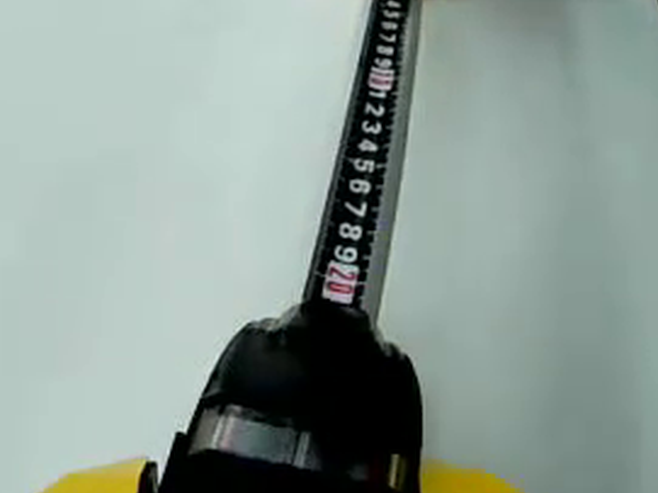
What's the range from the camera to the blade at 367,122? Roughly 21.6 cm.
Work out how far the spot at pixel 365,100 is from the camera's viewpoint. Roughly 22.2 cm.
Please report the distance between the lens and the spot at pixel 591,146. Roughly 22.3 cm.
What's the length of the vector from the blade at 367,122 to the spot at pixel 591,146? Roughly 11.1 cm.
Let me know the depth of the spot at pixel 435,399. Roughly 16.8 cm.
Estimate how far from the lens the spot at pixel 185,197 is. Roughly 20.1 cm.
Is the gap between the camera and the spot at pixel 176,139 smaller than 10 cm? No.
